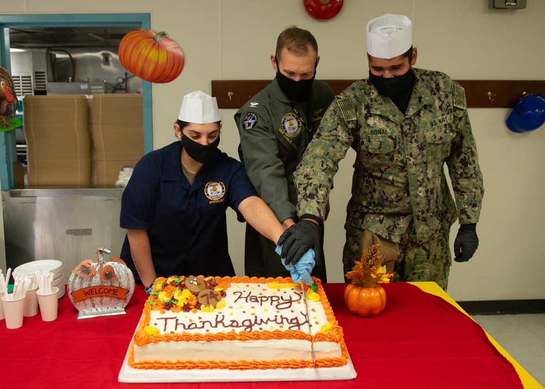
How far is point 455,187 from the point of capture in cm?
199

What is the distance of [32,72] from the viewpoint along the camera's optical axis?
523 centimetres

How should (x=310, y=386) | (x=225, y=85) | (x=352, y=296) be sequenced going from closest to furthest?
(x=310, y=386) < (x=352, y=296) < (x=225, y=85)

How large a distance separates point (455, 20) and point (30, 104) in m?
3.17

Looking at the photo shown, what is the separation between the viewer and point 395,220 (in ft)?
6.36

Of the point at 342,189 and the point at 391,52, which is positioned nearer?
the point at 391,52

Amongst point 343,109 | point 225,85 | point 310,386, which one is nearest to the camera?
point 310,386

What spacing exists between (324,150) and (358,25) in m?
1.67

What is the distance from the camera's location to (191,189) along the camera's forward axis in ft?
6.27

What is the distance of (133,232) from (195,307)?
63cm

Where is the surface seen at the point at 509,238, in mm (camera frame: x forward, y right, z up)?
(3398, 1861, -349)

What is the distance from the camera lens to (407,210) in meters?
1.93

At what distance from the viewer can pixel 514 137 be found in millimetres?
3266

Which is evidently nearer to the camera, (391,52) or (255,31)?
(391,52)

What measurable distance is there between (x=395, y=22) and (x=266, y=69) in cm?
144

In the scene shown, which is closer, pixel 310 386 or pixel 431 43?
pixel 310 386

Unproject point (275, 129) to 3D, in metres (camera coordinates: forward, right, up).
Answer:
(2.04, 0.01, 0.30)

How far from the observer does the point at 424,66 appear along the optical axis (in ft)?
10.3

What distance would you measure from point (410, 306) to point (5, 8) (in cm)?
328

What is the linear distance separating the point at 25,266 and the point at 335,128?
4.45 feet

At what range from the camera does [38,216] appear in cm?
317

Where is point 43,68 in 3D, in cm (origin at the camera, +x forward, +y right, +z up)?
(530, -281, 154)

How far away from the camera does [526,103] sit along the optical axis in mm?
3094
